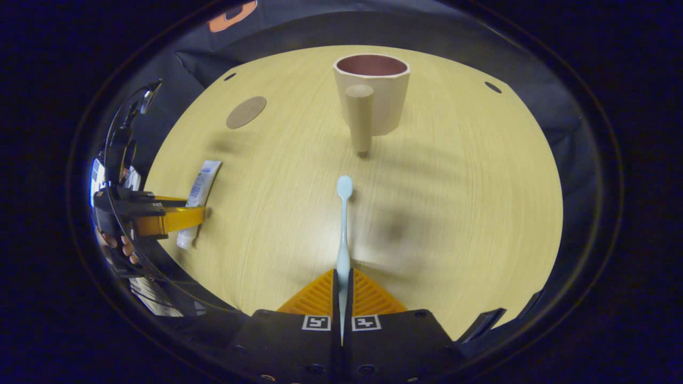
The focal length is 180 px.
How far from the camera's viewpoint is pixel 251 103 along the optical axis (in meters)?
0.262

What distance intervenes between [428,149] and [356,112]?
0.390ft

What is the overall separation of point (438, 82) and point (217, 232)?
491 millimetres

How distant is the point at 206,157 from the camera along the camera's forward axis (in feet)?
0.781

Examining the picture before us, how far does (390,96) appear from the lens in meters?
0.136

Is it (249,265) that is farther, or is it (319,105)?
(319,105)

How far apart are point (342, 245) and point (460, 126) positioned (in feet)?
0.813

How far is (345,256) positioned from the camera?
0.458 feet

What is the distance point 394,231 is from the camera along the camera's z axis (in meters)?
0.167

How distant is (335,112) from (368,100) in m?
0.134

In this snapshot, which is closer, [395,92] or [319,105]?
[395,92]

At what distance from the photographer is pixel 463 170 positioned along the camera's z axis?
17.4cm

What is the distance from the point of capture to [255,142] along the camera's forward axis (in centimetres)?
22.6

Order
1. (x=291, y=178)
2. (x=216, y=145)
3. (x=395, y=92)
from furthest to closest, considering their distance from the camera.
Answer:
(x=216, y=145) > (x=291, y=178) > (x=395, y=92)

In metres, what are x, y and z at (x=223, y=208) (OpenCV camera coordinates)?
(-0.171, 0.019, 0.202)

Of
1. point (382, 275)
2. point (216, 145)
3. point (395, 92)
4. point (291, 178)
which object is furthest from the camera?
point (216, 145)

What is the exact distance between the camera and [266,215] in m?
0.190

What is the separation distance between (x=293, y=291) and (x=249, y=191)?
0.152 metres

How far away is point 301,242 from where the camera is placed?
0.176 metres

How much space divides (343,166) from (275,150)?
103 millimetres

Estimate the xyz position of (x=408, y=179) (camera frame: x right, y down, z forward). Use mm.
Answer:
(73, -22, 180)

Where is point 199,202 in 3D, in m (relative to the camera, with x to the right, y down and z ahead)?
(-0.218, 0.010, 0.191)

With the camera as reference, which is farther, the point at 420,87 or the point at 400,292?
the point at 420,87
